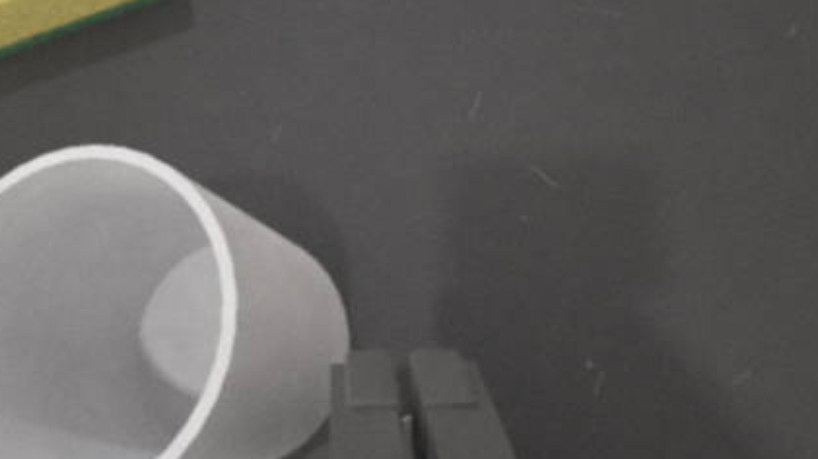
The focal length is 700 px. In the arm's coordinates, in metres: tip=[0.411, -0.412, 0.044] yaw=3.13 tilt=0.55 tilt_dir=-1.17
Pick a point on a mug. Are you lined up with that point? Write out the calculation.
Mug: pixel (117, 339)
Going straight down, the gripper lands at: (463, 392)
Offset right in the picture ≈ -0.120 m
Offset up in the picture ≈ 0.021 m
Picture right, in the arm's axes = (cos(yaw), sin(yaw)) = (cos(3.13), sin(3.13)) = (-1.000, 0.012)
Picture up, in the arm's axes = (-sin(yaw), cos(yaw)) = (-0.012, -1.000)
Move = offset right * picture right + offset up * picture up = -0.120 * (-1.000, 0.012) + 0.021 * (-0.012, -1.000) = (0.120, -0.022) m
Target = tip + move = (0.411, -0.412) + (0.120, -0.022) = (0.531, -0.434) m
Distance to move = sqrt(0.120^2 + (-0.022)^2) = 0.122 m
Lined up (within 0.02 m)? 0.122 >= 0.02, so no
